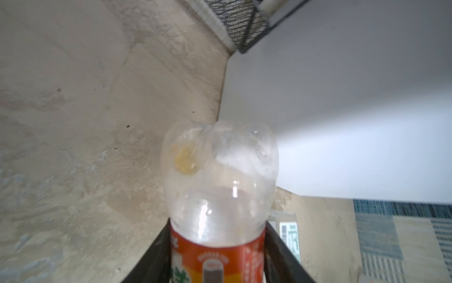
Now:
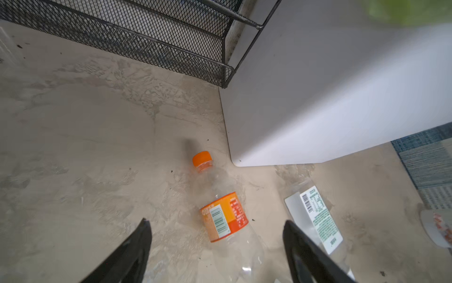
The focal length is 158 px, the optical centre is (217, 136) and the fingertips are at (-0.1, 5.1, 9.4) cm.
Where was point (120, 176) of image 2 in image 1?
[33, 92]
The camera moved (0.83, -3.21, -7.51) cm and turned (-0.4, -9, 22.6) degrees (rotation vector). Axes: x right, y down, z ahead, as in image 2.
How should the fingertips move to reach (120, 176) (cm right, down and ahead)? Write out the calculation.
Match in image 1: (33, 92)
Lens distortion: small
Without the rotation = (33, 92) rotated by (0.4, 9, -22.6) degrees = (80, 156)
Shift in x = 80 - 120 = -40 px
Pixels from centre = 80 - 217 = -137 px
Depth = (focal length × move right - pixels from centre × move ahead) / shift = (158 × 0.83 - (-137) × (-7.51)) / (-40) = (131.14 - 1028.87) / (-40) = -897.73 / (-40) = 22.4 cm
Right of the camera ≈ -13.7 cm
Down from the camera ≈ 5.3 cm
Offset = (right, down, depth) - fingertips = (-13.7, 5.3, 22.4) - (-0.1, 5.1, 9.4) = (-13.6, 0.2, 13.0) cm
Between the fingers? no
